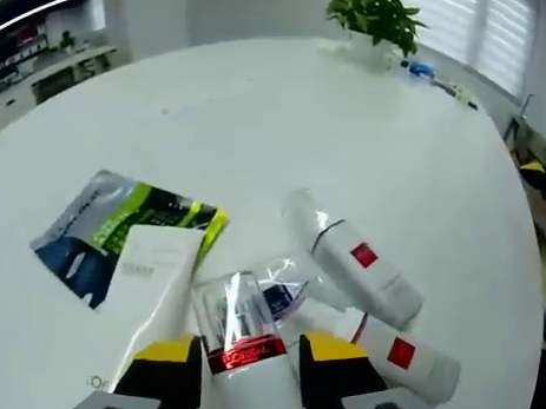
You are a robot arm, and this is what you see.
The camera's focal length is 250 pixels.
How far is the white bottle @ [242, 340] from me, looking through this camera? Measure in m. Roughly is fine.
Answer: 0.10 meters
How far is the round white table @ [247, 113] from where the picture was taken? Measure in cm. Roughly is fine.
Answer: 35 centimeters
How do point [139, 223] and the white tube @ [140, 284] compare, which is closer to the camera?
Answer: the white tube @ [140, 284]
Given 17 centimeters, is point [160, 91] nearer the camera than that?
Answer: no
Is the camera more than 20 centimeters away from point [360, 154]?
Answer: yes
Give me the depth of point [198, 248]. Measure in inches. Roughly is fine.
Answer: 7 inches
